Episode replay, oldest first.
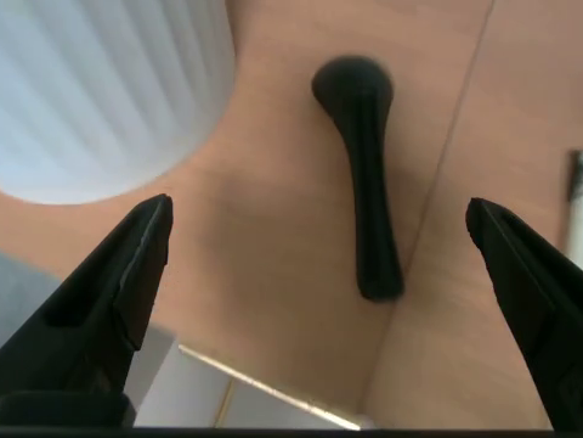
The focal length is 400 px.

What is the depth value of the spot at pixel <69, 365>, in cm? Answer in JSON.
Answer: {"answer_cm": 6.8}
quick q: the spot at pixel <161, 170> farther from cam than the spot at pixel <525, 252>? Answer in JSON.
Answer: {"answer": true}
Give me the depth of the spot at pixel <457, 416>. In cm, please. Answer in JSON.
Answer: {"answer_cm": 16.7}
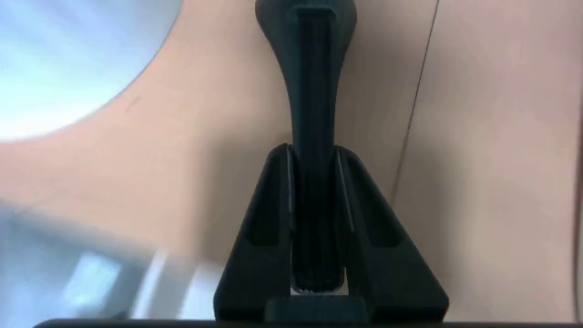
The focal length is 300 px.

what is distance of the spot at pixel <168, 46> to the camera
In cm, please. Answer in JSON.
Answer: {"answer_cm": 17.4}
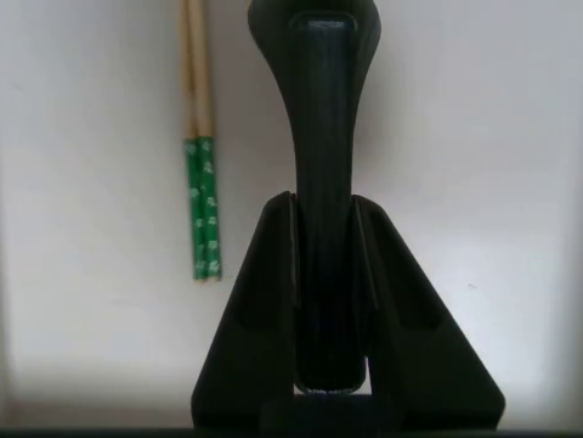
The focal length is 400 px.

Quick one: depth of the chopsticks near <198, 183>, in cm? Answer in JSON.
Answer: {"answer_cm": 19.0}
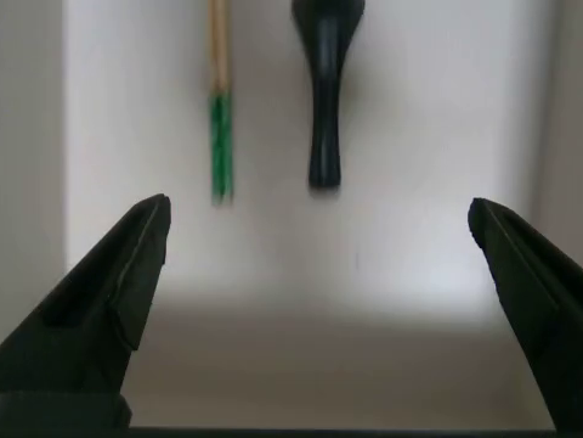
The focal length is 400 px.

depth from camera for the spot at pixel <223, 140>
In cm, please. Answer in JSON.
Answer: {"answer_cm": 26.0}
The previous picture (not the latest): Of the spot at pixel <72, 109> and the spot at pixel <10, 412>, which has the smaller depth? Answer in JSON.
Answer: {"answer": "spot at pixel <72, 109>"}
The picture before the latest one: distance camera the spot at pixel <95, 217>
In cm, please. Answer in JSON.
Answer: {"answer_cm": 20.0}
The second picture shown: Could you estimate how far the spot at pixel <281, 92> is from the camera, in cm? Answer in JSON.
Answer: {"answer_cm": 16.2}
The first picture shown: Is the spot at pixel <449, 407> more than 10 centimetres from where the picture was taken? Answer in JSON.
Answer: {"answer": true}
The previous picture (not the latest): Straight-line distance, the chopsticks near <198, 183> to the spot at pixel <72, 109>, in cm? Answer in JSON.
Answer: {"answer_cm": 6.8}
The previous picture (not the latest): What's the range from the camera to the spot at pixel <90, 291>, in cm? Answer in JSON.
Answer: {"answer_cm": 21.2}
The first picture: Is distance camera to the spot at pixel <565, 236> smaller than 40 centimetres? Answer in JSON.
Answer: {"answer": true}
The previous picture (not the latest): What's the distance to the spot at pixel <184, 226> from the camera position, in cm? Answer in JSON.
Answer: {"answer_cm": 19.9}
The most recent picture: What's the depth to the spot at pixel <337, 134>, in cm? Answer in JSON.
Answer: {"answer_cm": 25.3}
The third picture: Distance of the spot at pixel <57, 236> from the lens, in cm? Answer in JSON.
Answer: {"answer_cm": 20.4}
